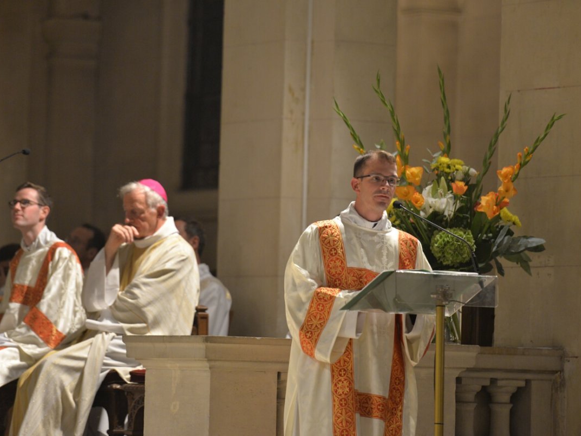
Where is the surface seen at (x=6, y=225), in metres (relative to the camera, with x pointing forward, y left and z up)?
(26.55, 2.87, -0.07)

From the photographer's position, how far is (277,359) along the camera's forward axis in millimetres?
12563

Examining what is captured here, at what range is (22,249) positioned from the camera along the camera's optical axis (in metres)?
17.7

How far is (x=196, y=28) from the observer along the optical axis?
29584mm

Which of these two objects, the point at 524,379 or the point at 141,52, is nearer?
the point at 524,379

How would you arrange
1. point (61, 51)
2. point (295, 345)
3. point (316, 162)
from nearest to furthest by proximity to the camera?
point (295, 345) < point (316, 162) < point (61, 51)

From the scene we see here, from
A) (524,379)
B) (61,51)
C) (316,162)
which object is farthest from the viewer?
(61,51)

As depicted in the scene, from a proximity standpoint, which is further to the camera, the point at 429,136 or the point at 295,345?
the point at 429,136

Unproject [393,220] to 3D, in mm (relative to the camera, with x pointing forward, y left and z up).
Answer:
(14325, -564, -13)

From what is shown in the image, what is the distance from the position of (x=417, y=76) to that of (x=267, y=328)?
4.01 m

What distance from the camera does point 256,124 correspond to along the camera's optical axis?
751 inches

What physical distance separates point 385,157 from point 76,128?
1782 cm

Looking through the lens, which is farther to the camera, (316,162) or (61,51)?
(61,51)

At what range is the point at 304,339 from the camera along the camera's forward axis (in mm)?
11484

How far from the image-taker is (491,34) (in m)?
21.2

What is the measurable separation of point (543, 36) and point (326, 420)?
13.8 ft

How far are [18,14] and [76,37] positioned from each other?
5.66 ft

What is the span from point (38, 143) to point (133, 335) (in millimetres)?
16014

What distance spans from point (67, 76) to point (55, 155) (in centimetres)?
105

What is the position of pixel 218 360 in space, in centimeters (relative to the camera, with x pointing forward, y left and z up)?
(1227, 34, -66)

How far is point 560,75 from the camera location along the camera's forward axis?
14836mm

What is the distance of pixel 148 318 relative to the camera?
1611 cm

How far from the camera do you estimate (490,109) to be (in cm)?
2121
